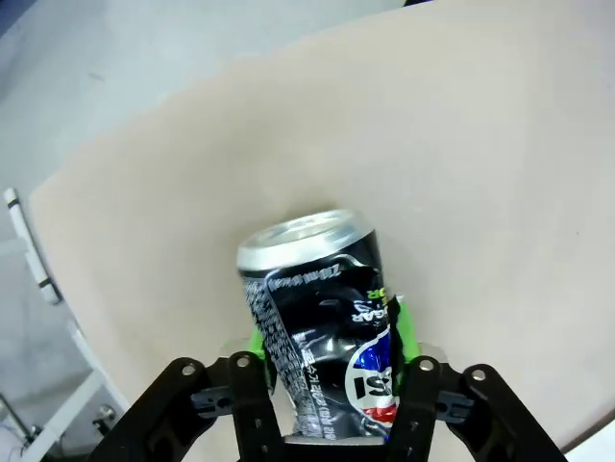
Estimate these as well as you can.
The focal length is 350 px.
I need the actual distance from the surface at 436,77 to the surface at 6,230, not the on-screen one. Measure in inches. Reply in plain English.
It comes to 63.8 inches.

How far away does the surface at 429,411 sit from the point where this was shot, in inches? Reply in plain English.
That's 3.2 inches.

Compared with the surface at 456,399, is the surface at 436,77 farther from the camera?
yep

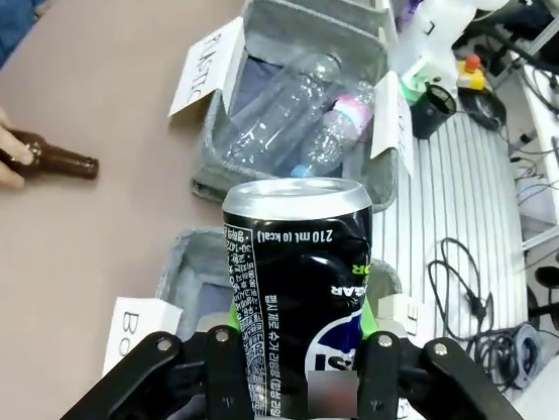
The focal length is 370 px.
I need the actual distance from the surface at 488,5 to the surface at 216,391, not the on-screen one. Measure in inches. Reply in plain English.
It comes to 29.0 inches.

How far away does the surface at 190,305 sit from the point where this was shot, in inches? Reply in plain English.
That's 14.8 inches.

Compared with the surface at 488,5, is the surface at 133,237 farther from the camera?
nope

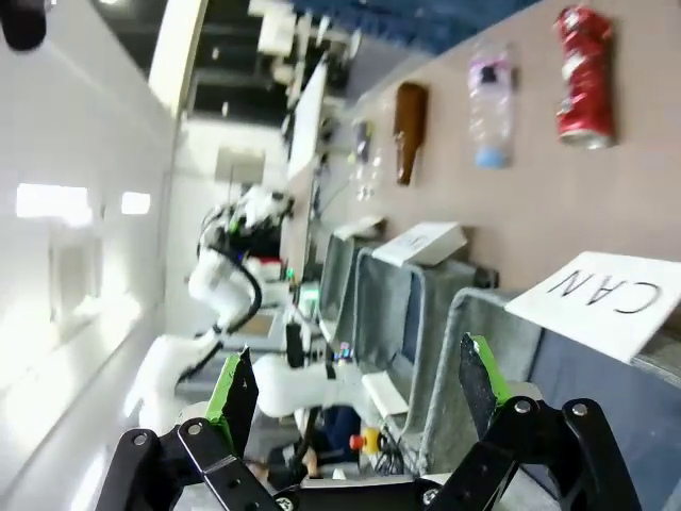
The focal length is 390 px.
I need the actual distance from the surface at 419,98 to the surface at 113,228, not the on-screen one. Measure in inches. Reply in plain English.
It comes to 150.0 inches.

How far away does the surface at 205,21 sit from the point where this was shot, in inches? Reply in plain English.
That's 218.0 inches.

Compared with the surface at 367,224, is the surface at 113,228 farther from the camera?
yep

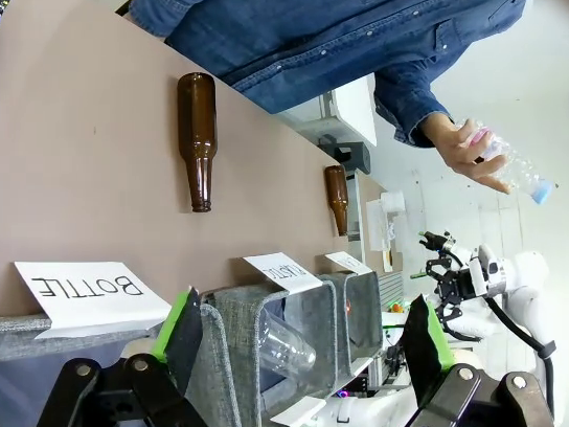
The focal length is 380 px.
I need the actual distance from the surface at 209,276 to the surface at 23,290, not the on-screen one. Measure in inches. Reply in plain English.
It comes to 11.3 inches.

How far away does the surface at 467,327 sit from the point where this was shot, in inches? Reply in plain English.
That's 76.3 inches.

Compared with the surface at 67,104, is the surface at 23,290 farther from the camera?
nope

